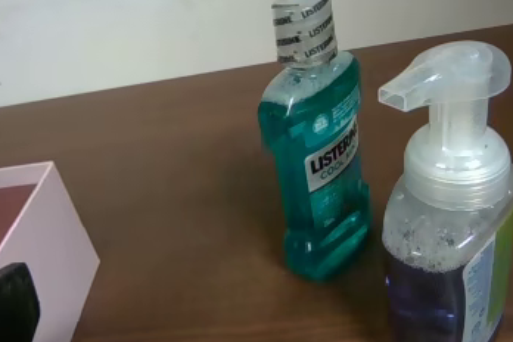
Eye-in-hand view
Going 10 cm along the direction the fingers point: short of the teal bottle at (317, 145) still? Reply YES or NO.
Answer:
YES
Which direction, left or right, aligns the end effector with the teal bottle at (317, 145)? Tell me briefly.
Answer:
Compared with the jaws, the teal bottle at (317, 145) is off to the right.
